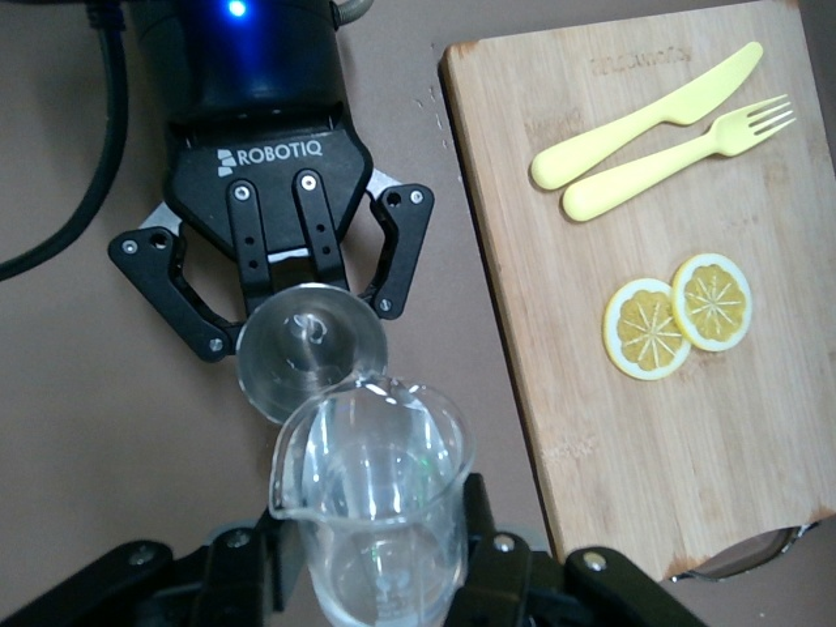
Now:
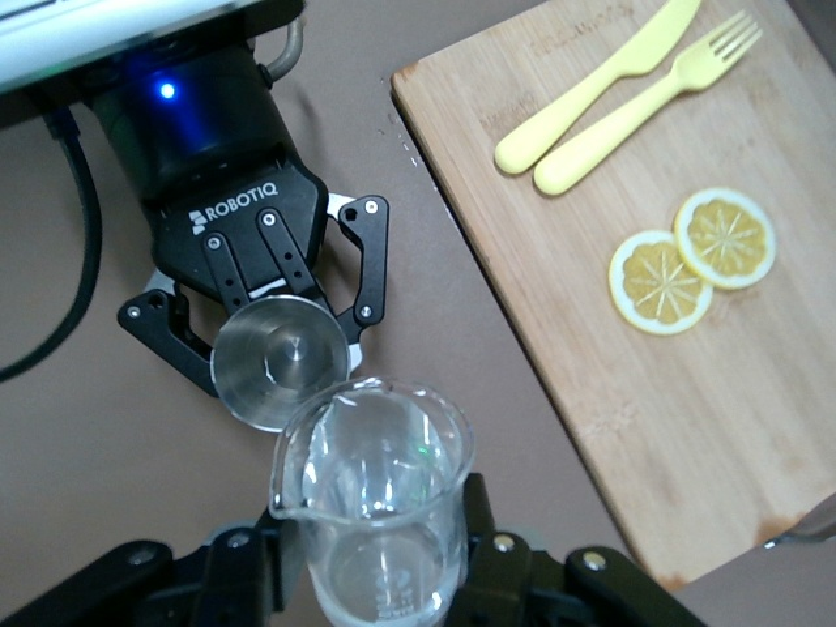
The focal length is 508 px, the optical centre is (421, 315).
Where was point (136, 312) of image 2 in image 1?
[132, 248]
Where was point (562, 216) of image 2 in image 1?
[578, 243]
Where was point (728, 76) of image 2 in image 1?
[753, 150]
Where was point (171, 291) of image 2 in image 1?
[176, 232]
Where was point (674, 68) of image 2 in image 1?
[712, 129]
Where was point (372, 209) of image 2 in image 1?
[417, 199]
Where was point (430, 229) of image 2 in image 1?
[446, 219]
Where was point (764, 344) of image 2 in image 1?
[717, 405]
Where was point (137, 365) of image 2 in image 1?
[95, 288]
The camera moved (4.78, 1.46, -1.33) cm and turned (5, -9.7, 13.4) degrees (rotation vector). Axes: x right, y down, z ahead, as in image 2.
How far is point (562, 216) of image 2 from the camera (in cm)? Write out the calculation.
In image 1: (578, 243)
Lens distortion: small
Corrected for the turn = (578, 243) rotated by (-5, 9.7, -13.4) degrees = (657, 238)
Shift in x = 657 - 562 = 95 px
Pixels from centre = 657 - 421 = 236 px
Depth = (focal length * move right - pixels from centre * move ahead) / shift = (508 * 4.78 - 236 * (-1.33)) / 95 = (2428.24 - (-313.88)) / 95 = 2742.12 / 95 = 28.9 cm
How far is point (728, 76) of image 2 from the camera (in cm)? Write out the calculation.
In image 1: (753, 150)
Lens distortion: small
Corrected for the turn = (753, 150) rotated by (-5, 9.7, -13.4) degrees = (827, 91)
Shift in x = 827 - 728 = 99 px
Pixels from centre = 827 - 421 = 406 px
Depth = (focal length * move right - pixels from centre * move ahead) / shift = (508 * 4.78 - 406 * (-1.33)) / 99 = (2428.24 - (-539.98)) / 99 = 2968.22 / 99 = 30.0 cm
